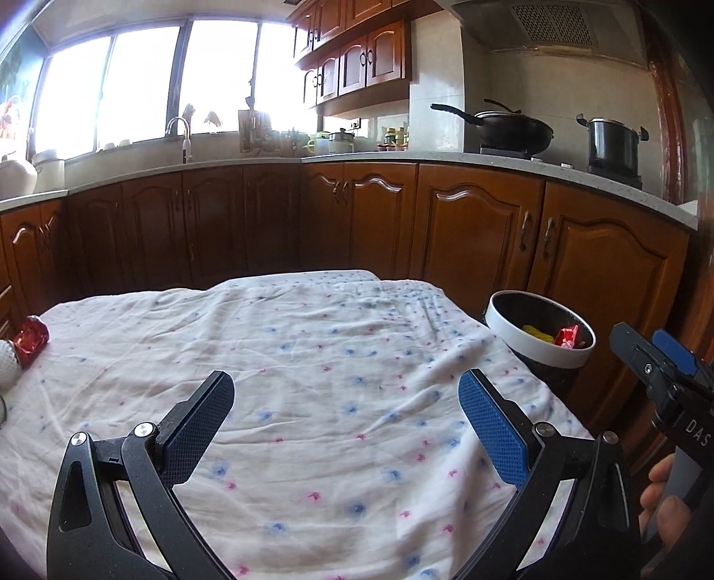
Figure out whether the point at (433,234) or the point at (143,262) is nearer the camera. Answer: The point at (433,234) is nearer.
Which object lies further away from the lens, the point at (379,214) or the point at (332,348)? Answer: That would be the point at (379,214).
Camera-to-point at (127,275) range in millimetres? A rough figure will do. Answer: About 1155 millimetres.
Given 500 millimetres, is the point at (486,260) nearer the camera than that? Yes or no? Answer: no
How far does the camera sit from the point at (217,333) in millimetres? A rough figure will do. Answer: Estimated at 337 millimetres.
